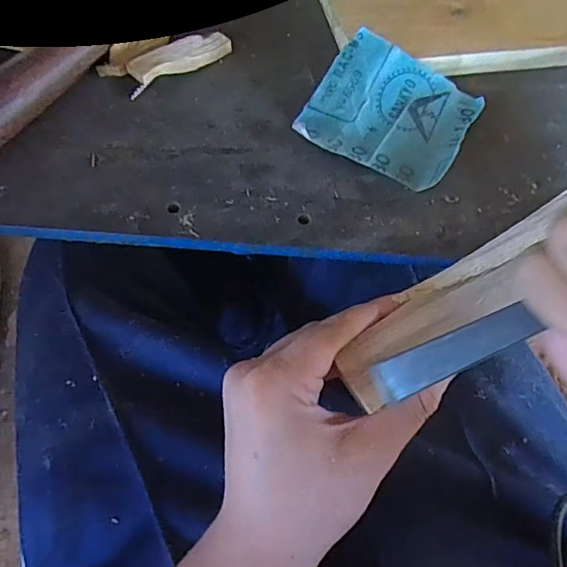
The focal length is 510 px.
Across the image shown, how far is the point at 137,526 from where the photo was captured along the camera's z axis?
31.6 cm

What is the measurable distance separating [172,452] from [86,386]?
0.085 metres

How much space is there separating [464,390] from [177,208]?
0.224 meters

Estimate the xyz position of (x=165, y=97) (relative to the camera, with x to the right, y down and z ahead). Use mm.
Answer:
(-71, -113, 312)

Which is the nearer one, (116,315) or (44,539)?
(44,539)

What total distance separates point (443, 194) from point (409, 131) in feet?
0.159

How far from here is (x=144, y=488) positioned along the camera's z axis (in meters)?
0.325

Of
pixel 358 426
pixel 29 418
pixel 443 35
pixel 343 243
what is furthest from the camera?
pixel 29 418

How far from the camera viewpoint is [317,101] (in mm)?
312

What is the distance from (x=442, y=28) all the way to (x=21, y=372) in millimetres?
405

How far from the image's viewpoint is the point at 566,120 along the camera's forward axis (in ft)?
1.060

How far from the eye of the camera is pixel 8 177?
0.907ft

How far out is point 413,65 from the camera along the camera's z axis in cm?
31.9

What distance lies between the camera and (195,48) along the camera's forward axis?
321 mm

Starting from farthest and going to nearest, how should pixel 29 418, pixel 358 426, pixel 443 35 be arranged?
pixel 29 418 → pixel 443 35 → pixel 358 426

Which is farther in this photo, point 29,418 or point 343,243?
point 29,418

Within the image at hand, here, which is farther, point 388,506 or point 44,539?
point 44,539

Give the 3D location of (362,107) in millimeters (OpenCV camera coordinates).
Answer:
(48, -107, 312)

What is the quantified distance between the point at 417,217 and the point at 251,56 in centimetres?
15.6

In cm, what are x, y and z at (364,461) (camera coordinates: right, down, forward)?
(3.6, 8.0, 23.0)

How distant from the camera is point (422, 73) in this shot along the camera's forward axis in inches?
12.58

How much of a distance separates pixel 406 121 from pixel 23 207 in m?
0.222

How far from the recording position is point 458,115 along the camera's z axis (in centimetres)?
31.9
